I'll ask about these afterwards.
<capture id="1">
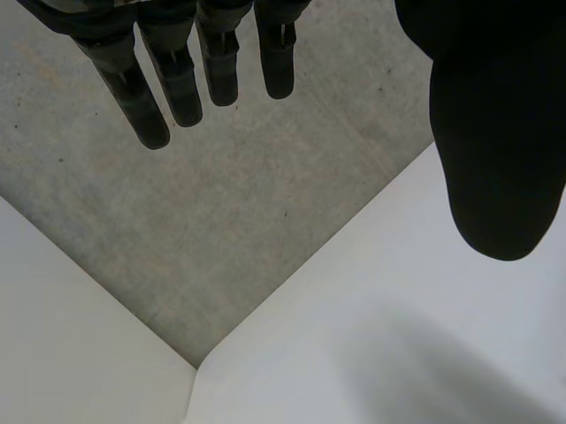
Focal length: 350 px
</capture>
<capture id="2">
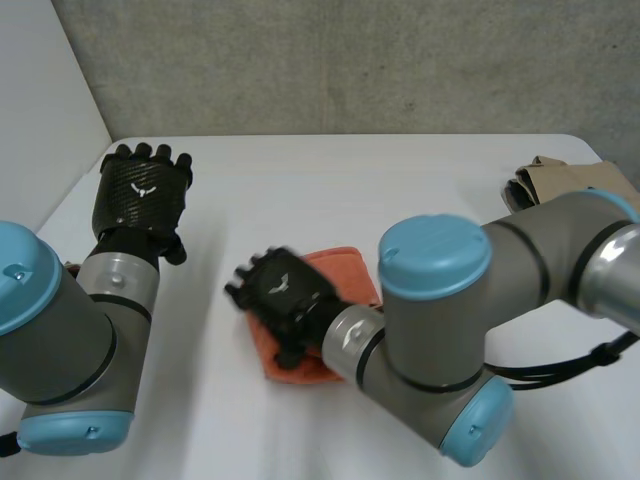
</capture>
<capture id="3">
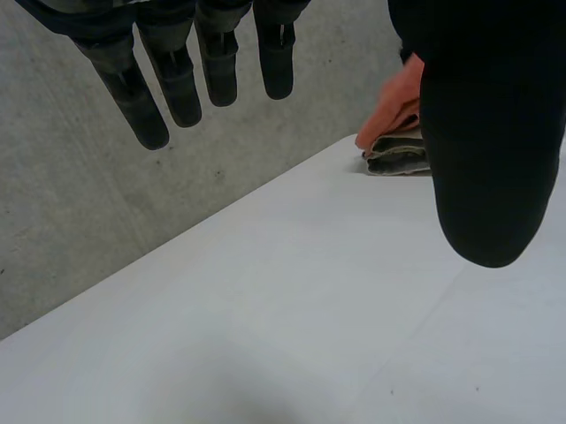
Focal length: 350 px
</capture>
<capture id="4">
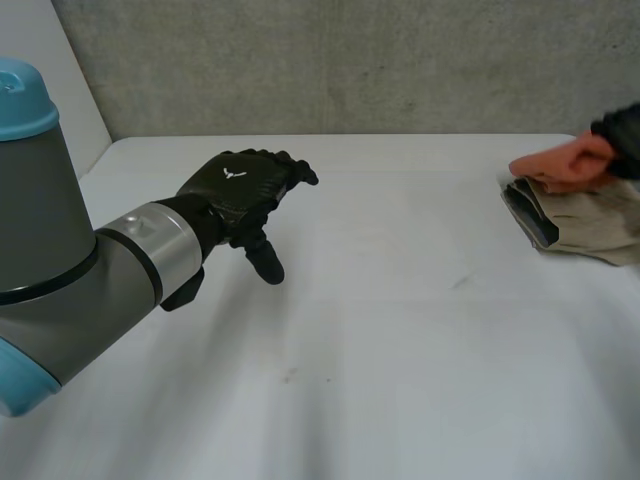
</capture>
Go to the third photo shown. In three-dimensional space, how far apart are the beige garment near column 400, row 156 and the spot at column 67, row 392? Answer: Around 0.604 m, point to point.
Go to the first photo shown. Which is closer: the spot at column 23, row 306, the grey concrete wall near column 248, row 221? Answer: That would be the spot at column 23, row 306.
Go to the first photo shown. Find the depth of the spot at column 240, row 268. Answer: That's 0.708 m.
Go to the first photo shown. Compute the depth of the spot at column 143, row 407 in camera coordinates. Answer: 0.517 m, roughly.
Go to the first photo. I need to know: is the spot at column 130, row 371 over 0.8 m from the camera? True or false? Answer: False
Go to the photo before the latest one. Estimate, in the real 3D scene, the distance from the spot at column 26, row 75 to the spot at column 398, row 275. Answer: That's roughly 0.626 m.
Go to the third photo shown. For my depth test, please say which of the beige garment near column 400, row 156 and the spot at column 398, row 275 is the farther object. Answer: The beige garment near column 400, row 156.
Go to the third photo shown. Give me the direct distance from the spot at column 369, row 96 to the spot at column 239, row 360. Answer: It comes to 0.917 m.
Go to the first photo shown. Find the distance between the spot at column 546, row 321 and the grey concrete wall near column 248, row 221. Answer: approx 0.528 m
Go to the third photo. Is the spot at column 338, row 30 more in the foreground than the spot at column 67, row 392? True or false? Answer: False
